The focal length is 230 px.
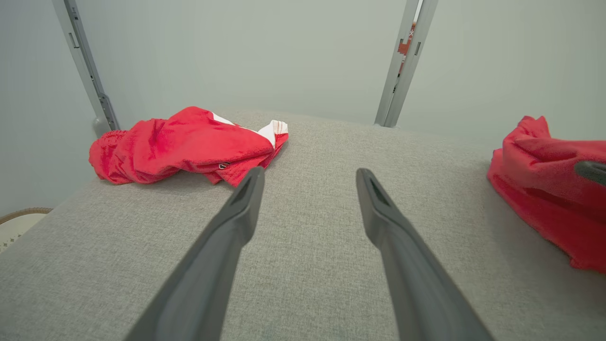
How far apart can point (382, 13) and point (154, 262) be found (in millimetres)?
729

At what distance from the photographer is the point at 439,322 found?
0.051 meters

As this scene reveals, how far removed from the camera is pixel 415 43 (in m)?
0.643

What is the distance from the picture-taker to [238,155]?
0.869 ft

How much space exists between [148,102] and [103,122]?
0.199 meters

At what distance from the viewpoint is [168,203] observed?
0.800 ft

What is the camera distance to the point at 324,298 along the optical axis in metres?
0.179

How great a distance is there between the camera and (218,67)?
734 mm

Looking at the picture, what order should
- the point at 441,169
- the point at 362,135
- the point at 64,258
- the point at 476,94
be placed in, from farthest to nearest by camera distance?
the point at 476,94 → the point at 362,135 → the point at 441,169 → the point at 64,258

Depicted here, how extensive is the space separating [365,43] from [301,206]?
1.944ft

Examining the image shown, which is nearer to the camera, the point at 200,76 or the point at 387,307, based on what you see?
the point at 387,307

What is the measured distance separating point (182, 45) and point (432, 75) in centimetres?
77.1

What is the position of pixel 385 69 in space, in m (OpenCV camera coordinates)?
(0.249, -0.279, 0.689)

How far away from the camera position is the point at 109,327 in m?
0.155

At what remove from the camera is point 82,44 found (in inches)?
28.14

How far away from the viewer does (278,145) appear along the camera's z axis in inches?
12.62

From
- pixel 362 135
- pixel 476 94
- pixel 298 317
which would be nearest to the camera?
pixel 298 317

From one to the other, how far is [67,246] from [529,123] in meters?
0.508

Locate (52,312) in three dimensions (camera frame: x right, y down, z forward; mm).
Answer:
(-185, 111, 157)

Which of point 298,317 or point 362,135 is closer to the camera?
point 298,317

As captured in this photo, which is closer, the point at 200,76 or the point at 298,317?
the point at 298,317

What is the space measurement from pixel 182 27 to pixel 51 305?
0.750 meters

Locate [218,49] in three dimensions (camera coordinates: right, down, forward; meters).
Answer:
(-0.257, -0.348, 0.706)
